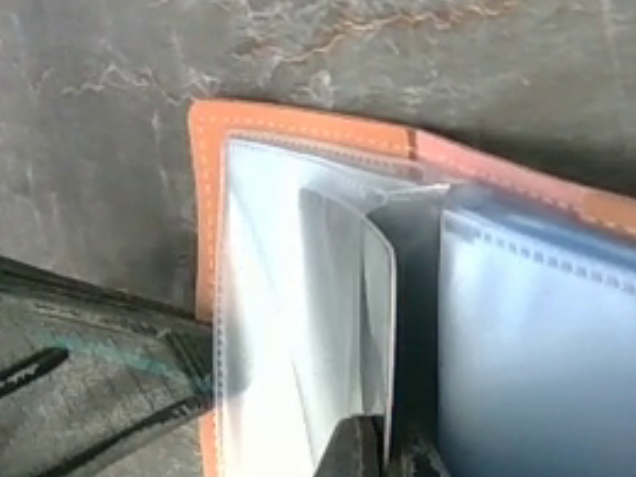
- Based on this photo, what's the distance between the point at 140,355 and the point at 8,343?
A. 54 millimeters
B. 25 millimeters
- B
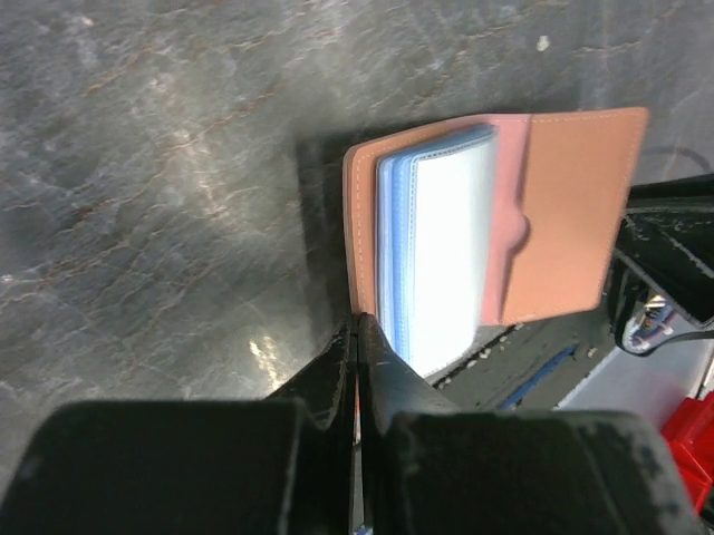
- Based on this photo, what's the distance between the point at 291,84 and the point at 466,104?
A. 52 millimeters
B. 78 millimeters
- B
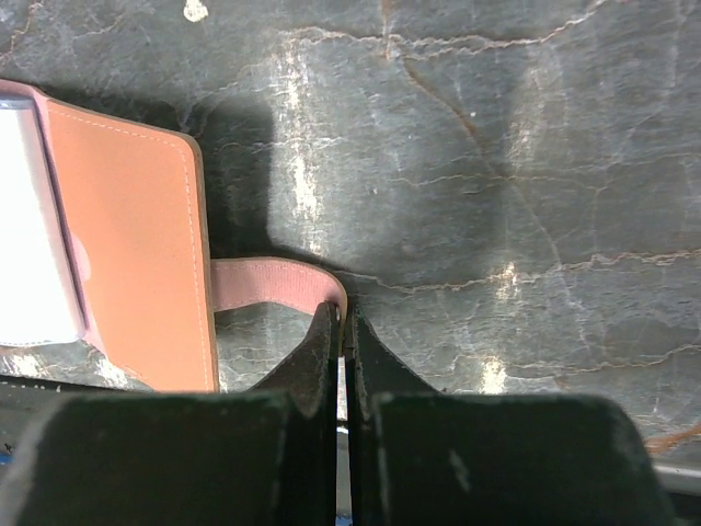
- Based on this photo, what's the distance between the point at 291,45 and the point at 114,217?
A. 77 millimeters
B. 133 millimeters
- A
